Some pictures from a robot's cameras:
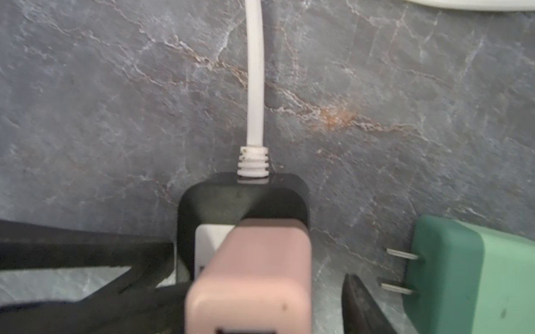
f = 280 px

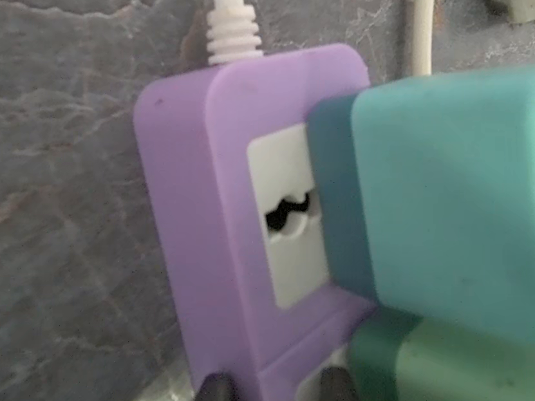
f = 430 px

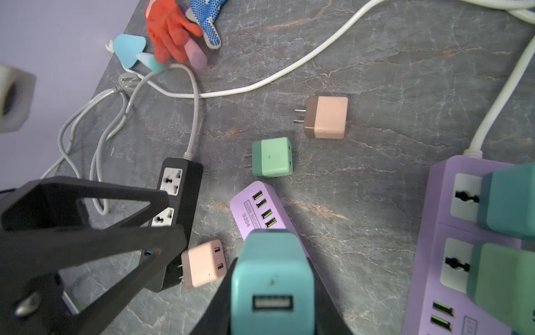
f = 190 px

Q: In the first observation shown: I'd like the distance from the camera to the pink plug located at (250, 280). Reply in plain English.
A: I'd estimate 6.1 cm.
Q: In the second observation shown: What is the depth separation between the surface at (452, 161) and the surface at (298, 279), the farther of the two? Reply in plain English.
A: 2.4 cm more distance.
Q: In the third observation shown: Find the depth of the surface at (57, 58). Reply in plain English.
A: Roughly 42.6 cm.
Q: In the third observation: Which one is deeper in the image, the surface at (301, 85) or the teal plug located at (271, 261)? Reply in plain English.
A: the surface at (301, 85)
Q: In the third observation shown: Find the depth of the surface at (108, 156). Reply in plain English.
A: Somewhere near 37.7 cm.
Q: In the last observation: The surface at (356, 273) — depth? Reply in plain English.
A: Roughly 19.0 cm from the viewpoint.
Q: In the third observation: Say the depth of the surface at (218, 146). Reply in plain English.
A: That's 28.5 cm.
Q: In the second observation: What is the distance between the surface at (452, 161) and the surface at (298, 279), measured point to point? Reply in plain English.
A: It comes to 3.9 cm.
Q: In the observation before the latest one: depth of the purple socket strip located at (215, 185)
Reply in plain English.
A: Approximately 7.9 cm.
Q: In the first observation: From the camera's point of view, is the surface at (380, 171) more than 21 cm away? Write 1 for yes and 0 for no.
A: 0
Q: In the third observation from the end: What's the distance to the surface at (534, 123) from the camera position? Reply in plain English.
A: Roughly 11.8 cm from the viewpoint.
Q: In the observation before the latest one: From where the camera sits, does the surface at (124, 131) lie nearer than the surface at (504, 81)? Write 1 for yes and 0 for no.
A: 0
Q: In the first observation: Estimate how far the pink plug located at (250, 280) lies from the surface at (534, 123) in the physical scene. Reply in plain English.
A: Roughly 14.0 cm in a straight line.
